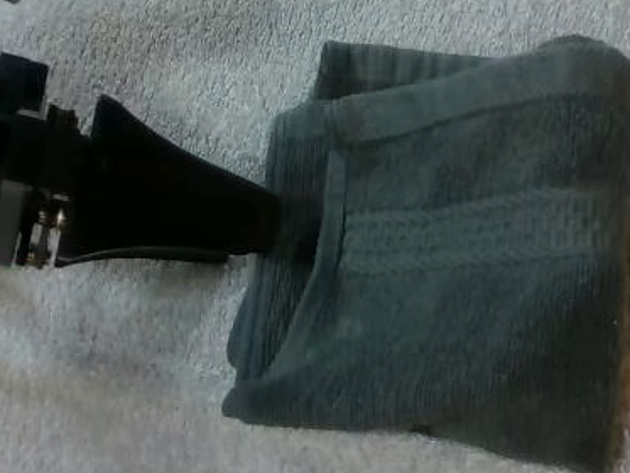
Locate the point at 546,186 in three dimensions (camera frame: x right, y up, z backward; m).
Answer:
(0.085, 0.018, -0.374)

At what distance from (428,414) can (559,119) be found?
4.70 inches

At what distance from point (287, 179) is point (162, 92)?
0.085 meters

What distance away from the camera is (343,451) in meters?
0.387

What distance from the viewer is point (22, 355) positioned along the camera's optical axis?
0.469 m

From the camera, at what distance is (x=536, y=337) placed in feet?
1.184

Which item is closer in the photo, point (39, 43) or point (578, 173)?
point (578, 173)

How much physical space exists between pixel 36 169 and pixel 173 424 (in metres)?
0.142

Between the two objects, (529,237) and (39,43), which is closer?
(529,237)

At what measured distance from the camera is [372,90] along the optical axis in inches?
16.63

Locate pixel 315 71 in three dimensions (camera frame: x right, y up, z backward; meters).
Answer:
(0.000, 0.070, -0.441)

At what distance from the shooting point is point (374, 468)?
0.380 m

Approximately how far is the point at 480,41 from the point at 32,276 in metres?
0.227

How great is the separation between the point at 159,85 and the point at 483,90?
0.519 ft

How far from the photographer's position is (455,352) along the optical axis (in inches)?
14.74

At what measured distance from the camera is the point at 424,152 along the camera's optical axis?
1.319ft

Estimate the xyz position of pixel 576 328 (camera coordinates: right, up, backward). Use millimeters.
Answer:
(92, -32, -355)

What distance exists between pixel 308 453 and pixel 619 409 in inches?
4.70

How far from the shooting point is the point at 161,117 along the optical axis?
47.2cm

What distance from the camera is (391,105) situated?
415 mm
